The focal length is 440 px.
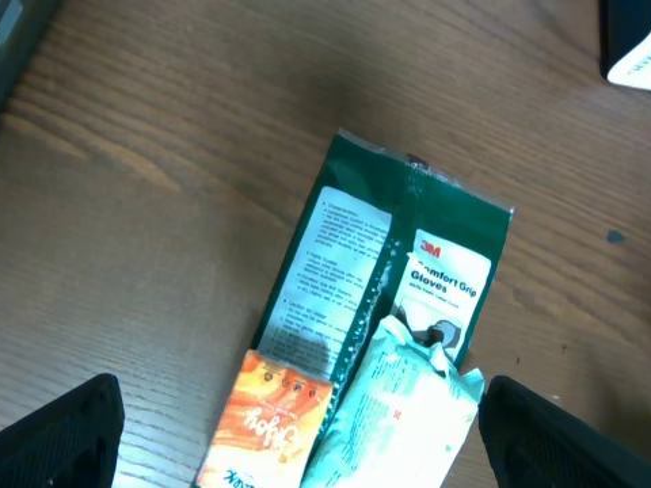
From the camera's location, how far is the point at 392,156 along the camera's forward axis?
1.023 ft

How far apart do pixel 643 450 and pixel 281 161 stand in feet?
1.084

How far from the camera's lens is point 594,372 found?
1.075ft

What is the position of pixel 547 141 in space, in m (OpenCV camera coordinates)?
(0.169, -0.078, 0.346)

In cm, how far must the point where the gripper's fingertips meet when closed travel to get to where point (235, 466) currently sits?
16.2

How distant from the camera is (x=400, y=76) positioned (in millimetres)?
324

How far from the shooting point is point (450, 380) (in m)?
0.263

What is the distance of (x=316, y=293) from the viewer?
0.908ft

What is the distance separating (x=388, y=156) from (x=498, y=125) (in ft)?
0.309

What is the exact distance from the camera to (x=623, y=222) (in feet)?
1.154

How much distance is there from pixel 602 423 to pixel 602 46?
0.296 meters

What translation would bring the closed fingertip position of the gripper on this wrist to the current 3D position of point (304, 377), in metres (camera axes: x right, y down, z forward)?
(-0.005, 0.039, 0.146)

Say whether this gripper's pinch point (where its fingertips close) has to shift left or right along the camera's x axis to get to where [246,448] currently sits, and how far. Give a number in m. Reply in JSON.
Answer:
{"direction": "left", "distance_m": 0.035}

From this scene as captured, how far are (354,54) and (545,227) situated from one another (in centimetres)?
18.9

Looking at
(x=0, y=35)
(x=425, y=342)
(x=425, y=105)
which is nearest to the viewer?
(x=0, y=35)

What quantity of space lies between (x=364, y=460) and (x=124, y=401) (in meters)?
0.143

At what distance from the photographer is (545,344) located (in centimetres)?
32.1

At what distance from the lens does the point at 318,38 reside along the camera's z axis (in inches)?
12.35

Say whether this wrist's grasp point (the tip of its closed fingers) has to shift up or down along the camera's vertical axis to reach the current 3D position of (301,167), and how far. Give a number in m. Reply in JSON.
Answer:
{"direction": "up", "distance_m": 0.085}

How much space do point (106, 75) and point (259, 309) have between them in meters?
0.180

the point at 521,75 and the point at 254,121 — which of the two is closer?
the point at 254,121

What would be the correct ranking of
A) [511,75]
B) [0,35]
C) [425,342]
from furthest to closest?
[511,75] → [425,342] → [0,35]

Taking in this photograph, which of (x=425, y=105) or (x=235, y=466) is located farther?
(x=425, y=105)

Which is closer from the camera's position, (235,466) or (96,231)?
(235,466)

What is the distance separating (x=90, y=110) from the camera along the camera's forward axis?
0.269 m

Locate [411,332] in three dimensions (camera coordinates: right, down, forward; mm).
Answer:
(54, 57, 284)

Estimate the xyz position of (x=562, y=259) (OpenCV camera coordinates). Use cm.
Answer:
(17.4, 1.2, 33.4)
